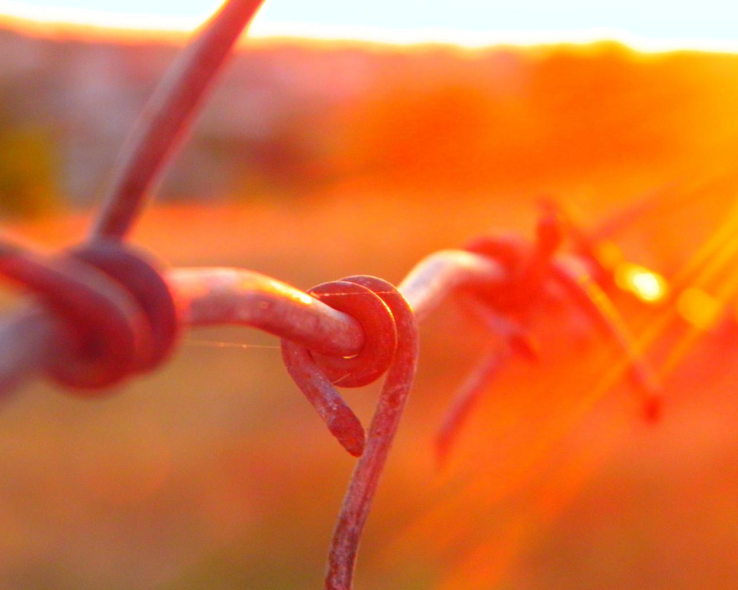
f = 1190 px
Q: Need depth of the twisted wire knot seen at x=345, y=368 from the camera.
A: about 9.4 centimetres
